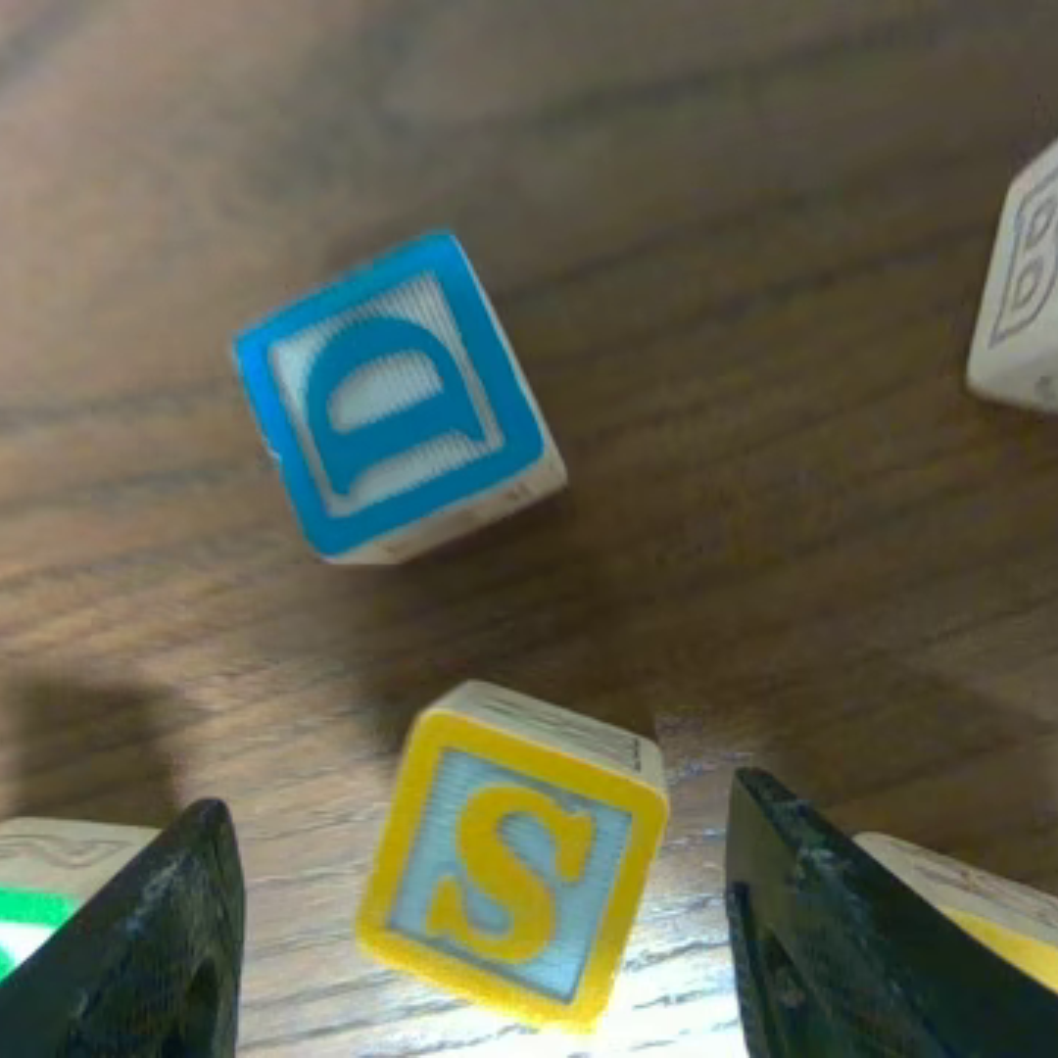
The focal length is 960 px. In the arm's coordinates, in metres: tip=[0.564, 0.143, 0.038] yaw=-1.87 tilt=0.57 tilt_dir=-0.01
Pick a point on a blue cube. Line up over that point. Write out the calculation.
Blue cube: at (386, 383)
Where the gripper would land: (476, 847)
Gap right in the image ≈ -0.010 m
Gap up in the image ≈ 0.053 m
Image right, in the arm's axes = (cos(yaw), sin(yaw)) = (cos(-1.87), sin(-1.87)) = (-0.295, -0.956)
Image up, in the arm's axes = (-sin(yaw), cos(yaw)) = (0.956, -0.295)
Move = gap right * image right + gap up * image up = -0.010 * (-0.295, -0.956) + 0.053 * (0.956, -0.295) = (0.054, -0.006) m
Target = tip + move = (0.564, 0.143) + (0.054, -0.006) = (0.618, 0.137) m
Distance to move = sqrt(0.054^2 + (-0.006)^2) = 0.054 m
Already lined up (within 0.02 m)? 0.054 >= 0.02, so no
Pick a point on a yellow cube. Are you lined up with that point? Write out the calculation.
Yellow cube: at (530, 809)
Where the gripper would land: (476, 847)
Gap right in the image ≈ 0.006 m
Gap up in the image ≈ 0.004 m
Image right, in the arm's axes = (cos(yaw), sin(yaw)) = (cos(-1.87), sin(-1.87)) = (-0.295, -0.956)
Image up, in the arm's axes = (-sin(yaw), cos(yaw)) = (0.956, -0.295)
Move = gap right * image right + gap up * image up = 0.006 * (-0.295, -0.956) + 0.004 * (0.956, -0.295) = (0.002, -0.007) m
Target = tip + move = (0.564, 0.143) + (0.002, -0.007) = (0.566, 0.136) m
Distance to move = sqrt(0.002^2 + (-0.007)^2) = 0.007 m
Lined up (within 0.02 m)? 0.007 < 0.02, so yes
